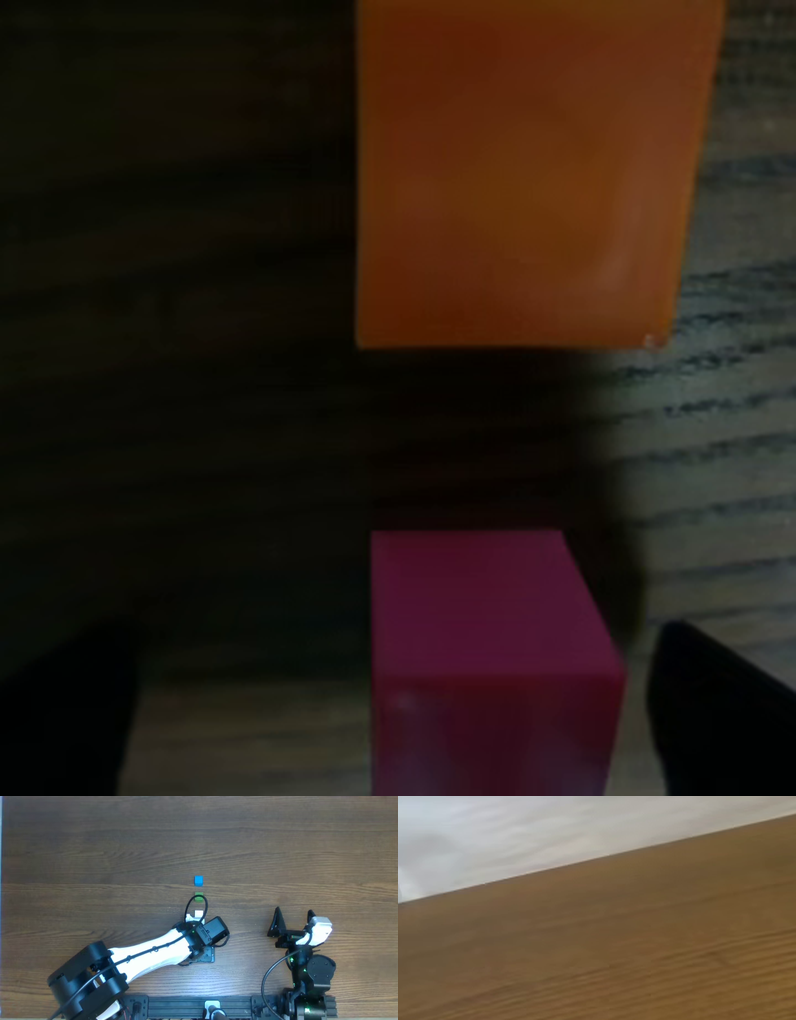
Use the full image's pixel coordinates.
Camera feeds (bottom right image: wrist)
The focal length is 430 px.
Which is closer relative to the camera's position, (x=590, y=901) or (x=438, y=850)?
(x=590, y=901)

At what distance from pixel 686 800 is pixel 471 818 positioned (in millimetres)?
298

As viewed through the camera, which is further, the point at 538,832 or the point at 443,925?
the point at 538,832

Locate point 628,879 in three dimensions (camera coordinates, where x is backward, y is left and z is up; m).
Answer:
(-0.573, -0.037, 0.036)

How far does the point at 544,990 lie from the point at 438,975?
0.134m

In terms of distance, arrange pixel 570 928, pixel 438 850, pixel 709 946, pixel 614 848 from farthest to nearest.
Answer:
1. pixel 614 848
2. pixel 438 850
3. pixel 570 928
4. pixel 709 946

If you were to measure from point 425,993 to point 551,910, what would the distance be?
0.187m

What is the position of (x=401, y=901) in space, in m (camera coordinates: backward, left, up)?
(-0.629, 0.305, 0.012)

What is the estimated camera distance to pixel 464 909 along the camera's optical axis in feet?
1.880

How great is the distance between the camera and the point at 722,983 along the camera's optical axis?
0.374m

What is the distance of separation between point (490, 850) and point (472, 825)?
45 millimetres

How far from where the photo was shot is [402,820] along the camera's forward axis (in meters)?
0.573

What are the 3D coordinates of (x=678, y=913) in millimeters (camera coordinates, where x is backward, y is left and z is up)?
(-482, -85, -7)

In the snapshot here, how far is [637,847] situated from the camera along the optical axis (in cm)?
65.1

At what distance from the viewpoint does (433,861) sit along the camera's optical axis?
0.608m

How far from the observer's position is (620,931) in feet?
1.535

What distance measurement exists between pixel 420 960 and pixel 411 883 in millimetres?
192

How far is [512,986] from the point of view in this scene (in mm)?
408

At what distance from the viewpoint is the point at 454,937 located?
1.670 feet

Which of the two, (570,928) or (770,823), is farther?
(770,823)

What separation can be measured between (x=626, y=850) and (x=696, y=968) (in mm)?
294

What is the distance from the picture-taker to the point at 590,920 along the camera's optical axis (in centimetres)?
49.6

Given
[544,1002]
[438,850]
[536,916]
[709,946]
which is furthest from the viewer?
[438,850]
